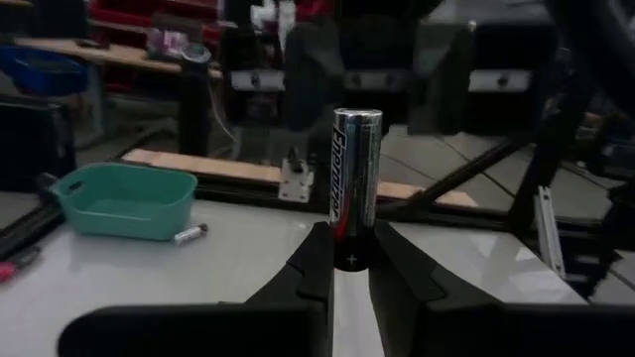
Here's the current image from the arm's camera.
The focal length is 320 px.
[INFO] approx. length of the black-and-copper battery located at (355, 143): 49 mm
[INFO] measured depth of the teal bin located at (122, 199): 471 mm
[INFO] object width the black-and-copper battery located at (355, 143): 13 mm
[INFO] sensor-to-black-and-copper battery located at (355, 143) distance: 90 mm
